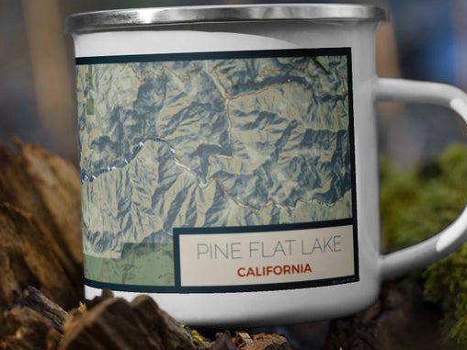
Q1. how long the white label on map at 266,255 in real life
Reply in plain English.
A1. About 4.4 cm.

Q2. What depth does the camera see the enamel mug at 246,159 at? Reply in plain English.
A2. 27.7 cm or so.

